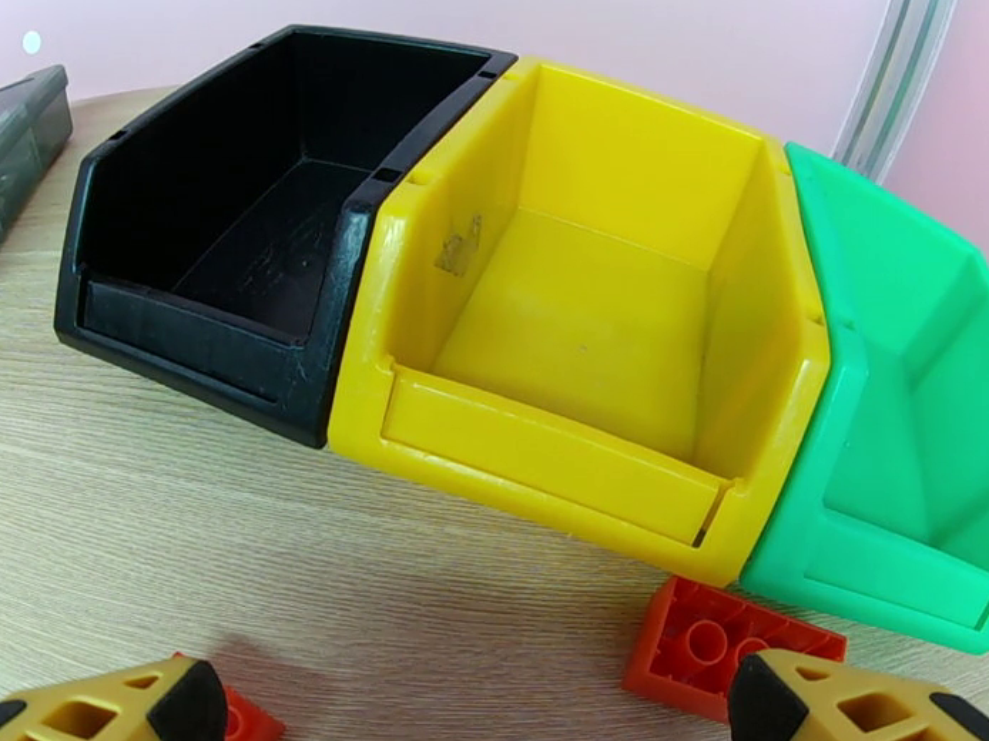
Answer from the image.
Q1. Compared with the yellow bin seen at [586, 349], which side is the black bin seen at [218, 232] on in the image, left or right?
A1. Left

Q2. hand right of the red lego seen at [697, 633]? Return a boolean.
A2. False

Q3. The red lego seen at [697, 633] is fixed. To meet it, should the yellow bin seen at [586, 349] go farther from the camera or closer to the camera? Reply with one of those two words.
A3. Closer

